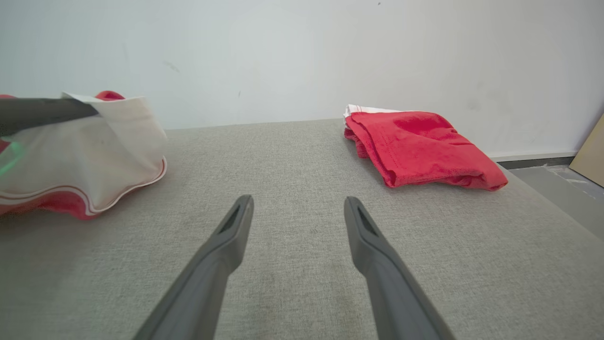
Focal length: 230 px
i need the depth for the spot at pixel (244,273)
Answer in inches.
6.8 inches
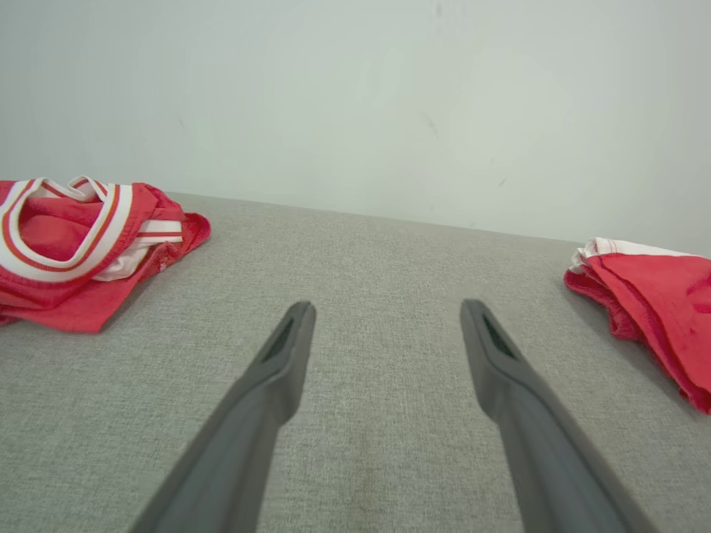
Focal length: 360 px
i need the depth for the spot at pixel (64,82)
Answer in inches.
23.3 inches
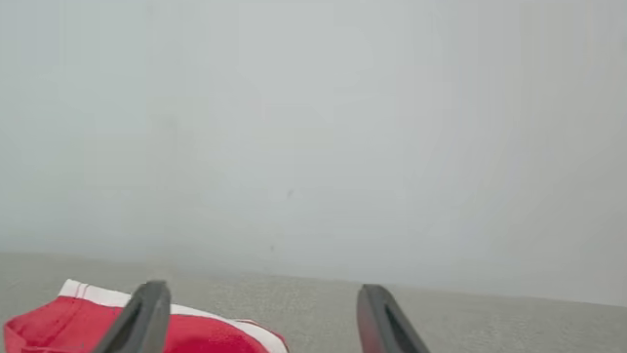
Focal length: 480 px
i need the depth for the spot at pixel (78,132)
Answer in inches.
26.8 inches
